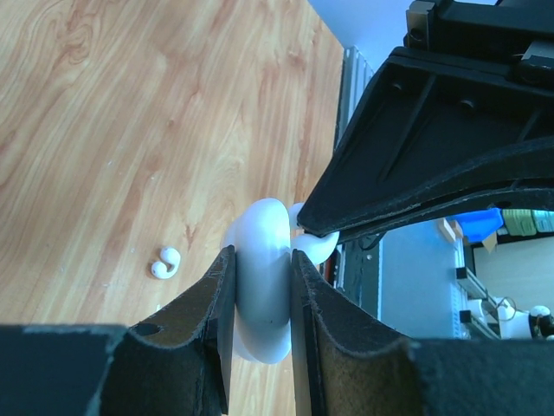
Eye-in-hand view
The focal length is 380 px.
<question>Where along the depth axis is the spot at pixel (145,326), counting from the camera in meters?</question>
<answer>0.074</answer>
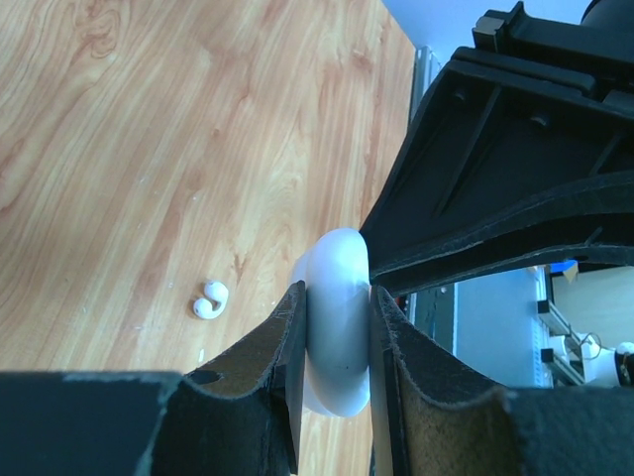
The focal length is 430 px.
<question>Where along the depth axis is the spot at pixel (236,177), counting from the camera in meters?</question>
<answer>0.365</answer>
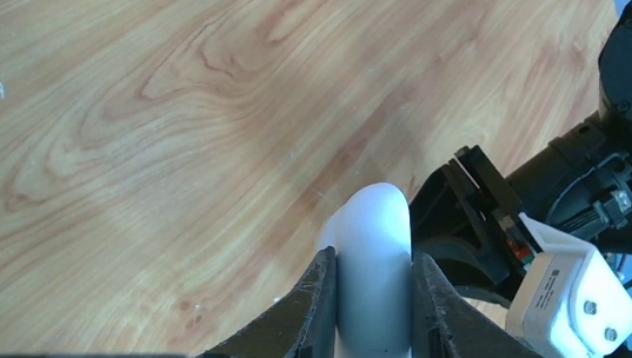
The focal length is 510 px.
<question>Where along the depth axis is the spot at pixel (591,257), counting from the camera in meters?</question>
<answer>0.192</answer>
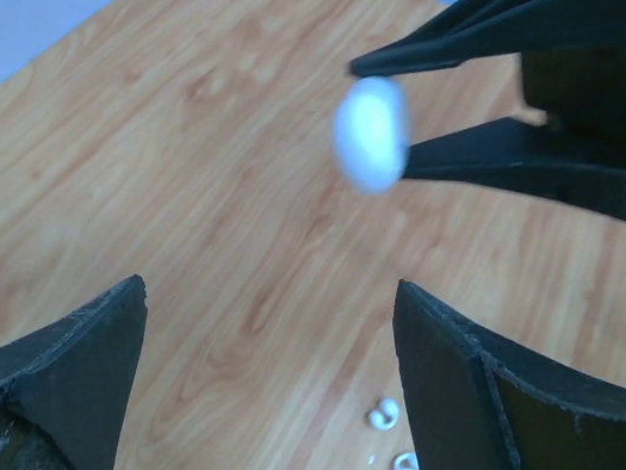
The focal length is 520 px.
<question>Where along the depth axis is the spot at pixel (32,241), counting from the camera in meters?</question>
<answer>0.435</answer>
